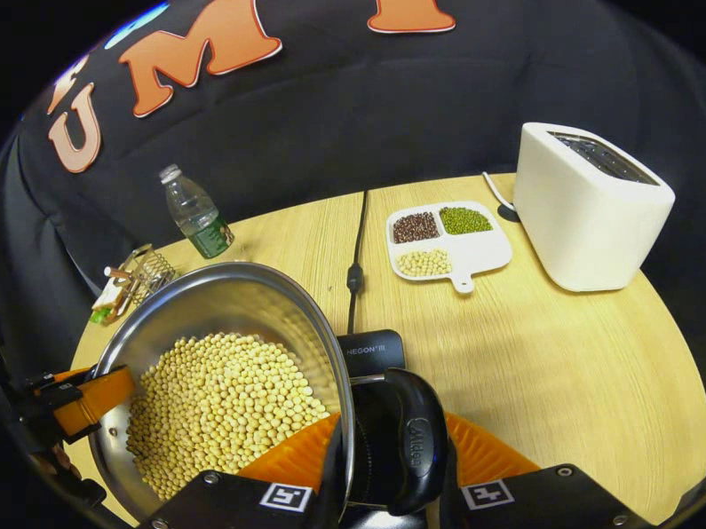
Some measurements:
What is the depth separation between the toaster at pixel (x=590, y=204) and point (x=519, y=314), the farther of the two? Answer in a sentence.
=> Point (x=519, y=314) sits 3.2in further back.
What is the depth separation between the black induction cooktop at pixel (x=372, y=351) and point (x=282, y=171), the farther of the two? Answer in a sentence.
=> Point (x=282, y=171) sits 13.8in further back.
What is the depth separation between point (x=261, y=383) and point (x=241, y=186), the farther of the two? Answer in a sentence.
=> Point (x=241, y=186) sits 16.2in further back.
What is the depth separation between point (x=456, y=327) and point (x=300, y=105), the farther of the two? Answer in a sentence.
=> Point (x=300, y=105) sits 7.6in further back.
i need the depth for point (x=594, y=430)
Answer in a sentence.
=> Point (x=594, y=430) sits about 5.3in away.
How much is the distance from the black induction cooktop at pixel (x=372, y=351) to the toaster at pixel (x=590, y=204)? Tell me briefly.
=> Around 9.4in.
